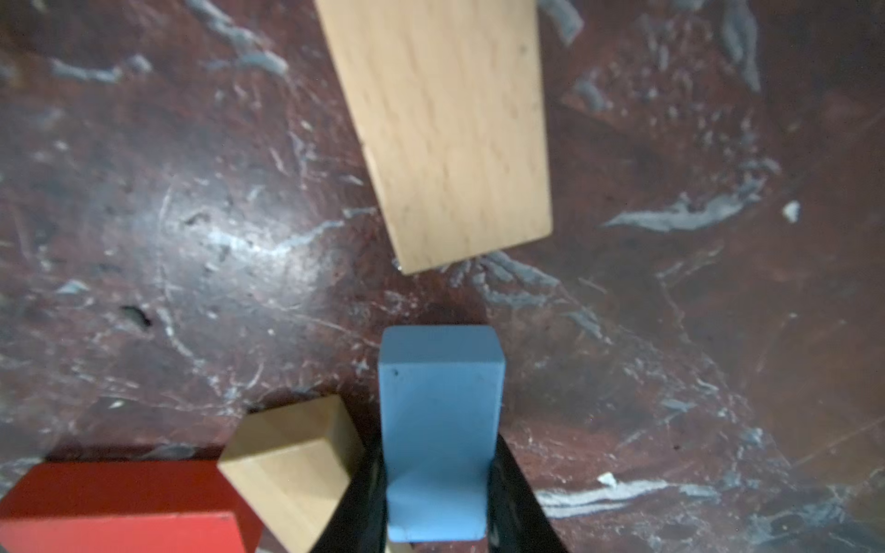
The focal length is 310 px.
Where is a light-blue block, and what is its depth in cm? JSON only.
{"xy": [440, 365], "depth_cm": 6.9}
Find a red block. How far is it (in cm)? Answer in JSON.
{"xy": [152, 505], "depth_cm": 8.6}
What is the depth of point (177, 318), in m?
0.076
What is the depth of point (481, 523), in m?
0.090
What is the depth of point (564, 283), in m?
0.080
